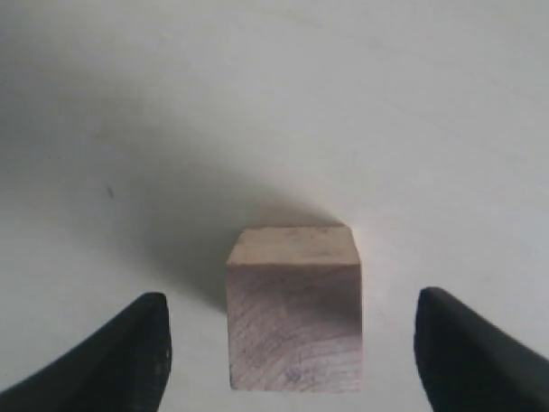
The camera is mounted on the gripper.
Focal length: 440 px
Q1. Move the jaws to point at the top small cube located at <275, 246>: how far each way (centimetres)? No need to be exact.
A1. left 0, then up 1

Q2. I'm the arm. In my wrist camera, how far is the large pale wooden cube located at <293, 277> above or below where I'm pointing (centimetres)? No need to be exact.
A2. up 1

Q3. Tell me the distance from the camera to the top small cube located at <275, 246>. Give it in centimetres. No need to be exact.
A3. 14

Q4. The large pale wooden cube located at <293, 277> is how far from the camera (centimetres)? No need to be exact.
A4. 12

